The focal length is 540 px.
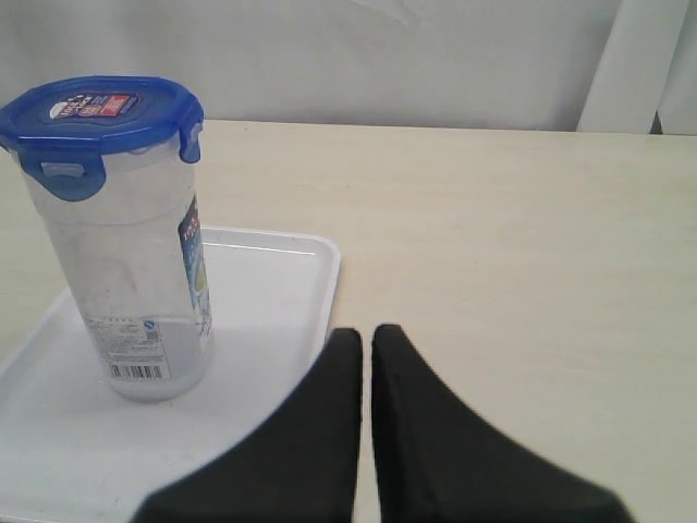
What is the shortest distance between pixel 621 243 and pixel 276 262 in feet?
1.037

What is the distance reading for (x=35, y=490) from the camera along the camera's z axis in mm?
293

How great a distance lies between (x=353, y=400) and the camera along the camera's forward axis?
85 millimetres

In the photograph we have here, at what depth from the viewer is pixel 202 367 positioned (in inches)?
13.95

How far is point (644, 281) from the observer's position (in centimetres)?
45.4

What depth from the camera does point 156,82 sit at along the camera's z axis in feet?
0.919

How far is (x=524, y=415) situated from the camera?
0.339 metres

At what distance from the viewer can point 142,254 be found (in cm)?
27.0

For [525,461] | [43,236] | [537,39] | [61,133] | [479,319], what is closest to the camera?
[525,461]

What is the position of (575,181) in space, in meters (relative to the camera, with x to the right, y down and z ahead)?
(0.252, -0.063, 0.596)

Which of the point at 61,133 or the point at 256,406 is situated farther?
the point at 256,406

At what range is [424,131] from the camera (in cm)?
70.4

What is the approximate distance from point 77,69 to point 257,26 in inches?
9.52

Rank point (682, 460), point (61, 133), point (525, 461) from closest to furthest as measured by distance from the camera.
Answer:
point (525, 461) < point (61, 133) < point (682, 460)

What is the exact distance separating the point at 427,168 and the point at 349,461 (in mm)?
569

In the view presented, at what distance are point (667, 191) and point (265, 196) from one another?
16.92 inches

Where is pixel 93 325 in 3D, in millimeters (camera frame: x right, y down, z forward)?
(-140, 48, 298)

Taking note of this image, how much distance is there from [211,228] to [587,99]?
485mm

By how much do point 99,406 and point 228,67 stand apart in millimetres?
461

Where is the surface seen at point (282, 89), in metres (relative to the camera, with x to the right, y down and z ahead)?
(-0.082, -0.189, 0.686)

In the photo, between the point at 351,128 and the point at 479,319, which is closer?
the point at 479,319

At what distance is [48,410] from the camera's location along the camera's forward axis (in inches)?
13.16

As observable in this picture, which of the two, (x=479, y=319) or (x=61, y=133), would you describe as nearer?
(x=61, y=133)
